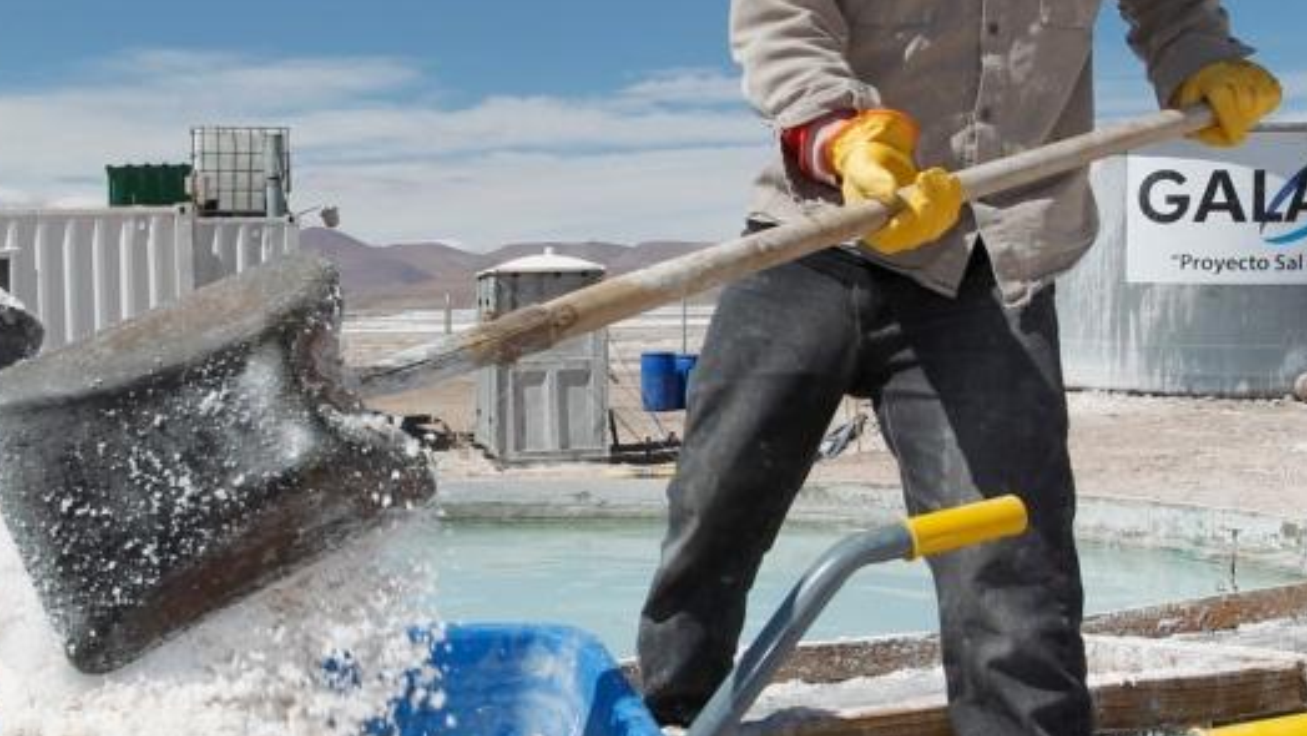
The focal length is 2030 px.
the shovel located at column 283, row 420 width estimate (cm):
22.6
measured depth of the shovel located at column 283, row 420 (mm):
1663
